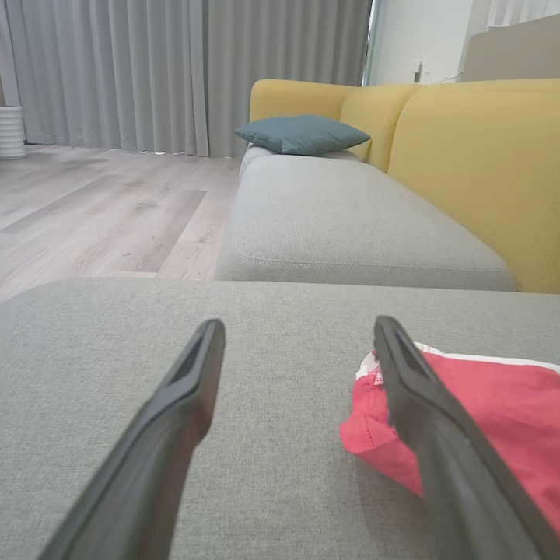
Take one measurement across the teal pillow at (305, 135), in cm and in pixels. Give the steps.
Actual span ~ 62.5 cm
Endpoints: (238, 135), (369, 135)
Apparent span = 369 - 238 = 131 px
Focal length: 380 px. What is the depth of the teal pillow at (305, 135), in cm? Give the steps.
Depth = focal length * actual span / apparent span = 380 * 62.5 / 131 = 181.3 cm
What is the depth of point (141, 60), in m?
3.22
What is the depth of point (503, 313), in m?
0.44
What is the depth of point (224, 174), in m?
2.87
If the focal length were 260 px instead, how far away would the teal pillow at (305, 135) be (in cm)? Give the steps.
Depth = focal length * actual span / apparent span = 260 * 62.5 / 131 = 124.0 cm
